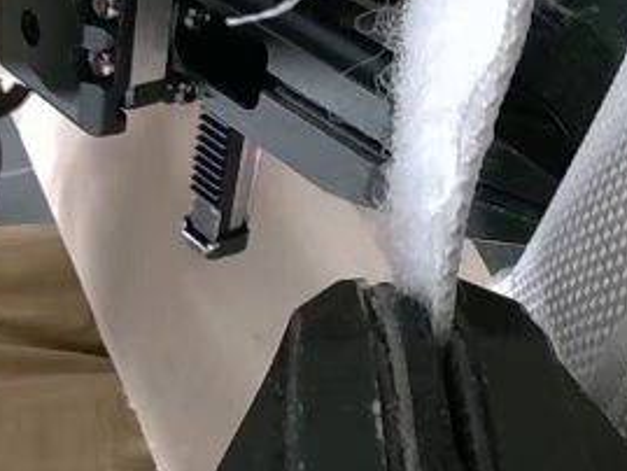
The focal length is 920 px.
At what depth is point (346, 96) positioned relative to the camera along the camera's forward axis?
0.128m

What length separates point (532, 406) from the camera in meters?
0.067

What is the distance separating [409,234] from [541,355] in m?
0.016

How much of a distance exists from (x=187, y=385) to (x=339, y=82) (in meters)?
0.170

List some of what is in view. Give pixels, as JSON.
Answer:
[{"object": "white strap", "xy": [439, 75]}]

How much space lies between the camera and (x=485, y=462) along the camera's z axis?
0.064 metres

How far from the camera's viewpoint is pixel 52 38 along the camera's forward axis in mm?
148

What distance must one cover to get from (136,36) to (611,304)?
8.5 centimetres

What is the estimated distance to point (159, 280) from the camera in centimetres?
29.4

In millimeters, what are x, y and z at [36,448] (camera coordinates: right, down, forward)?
(-247, 190, 817)

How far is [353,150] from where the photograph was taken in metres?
0.130

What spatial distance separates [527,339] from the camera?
7.2 centimetres

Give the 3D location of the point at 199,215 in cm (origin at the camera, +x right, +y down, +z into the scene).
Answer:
(-2.5, -0.4, 19.8)

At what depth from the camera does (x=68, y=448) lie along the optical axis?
0.825m
